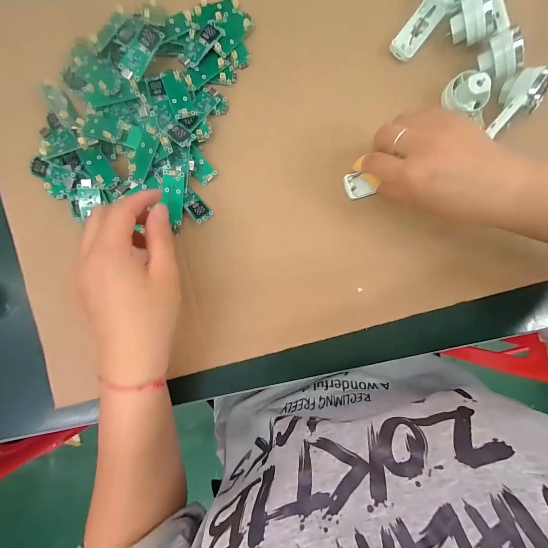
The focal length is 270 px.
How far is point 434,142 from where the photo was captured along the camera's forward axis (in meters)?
0.183

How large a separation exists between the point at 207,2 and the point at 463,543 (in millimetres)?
449

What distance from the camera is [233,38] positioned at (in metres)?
0.256

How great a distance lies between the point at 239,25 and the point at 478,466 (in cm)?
40.1

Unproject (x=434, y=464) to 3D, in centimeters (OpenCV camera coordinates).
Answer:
(10.3, 12.1, 17.0)

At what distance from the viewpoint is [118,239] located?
6.90 inches

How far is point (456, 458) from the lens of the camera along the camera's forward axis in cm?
16.8

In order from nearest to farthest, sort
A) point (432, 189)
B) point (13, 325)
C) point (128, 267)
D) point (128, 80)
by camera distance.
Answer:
point (128, 267) < point (432, 189) < point (128, 80) < point (13, 325)

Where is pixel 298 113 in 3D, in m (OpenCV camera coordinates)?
(0.025, -0.161, 0.267)

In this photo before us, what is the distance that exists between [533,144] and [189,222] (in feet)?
1.294

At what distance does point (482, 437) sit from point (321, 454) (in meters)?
0.107

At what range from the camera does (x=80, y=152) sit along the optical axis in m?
0.244

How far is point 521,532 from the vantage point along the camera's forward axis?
13.3 cm

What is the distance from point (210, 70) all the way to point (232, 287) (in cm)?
20.9

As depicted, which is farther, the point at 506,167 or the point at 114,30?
the point at 114,30

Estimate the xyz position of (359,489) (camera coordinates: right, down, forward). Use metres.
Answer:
(0.055, 0.137, 0.169)

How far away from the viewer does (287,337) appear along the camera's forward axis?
10.39 inches

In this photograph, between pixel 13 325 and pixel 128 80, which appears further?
pixel 13 325

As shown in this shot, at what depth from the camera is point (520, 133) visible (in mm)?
308

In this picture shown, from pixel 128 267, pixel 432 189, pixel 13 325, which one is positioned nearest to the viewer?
pixel 128 267

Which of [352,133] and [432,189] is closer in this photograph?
[432,189]

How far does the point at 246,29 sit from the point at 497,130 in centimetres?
25.3

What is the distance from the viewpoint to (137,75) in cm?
24.3
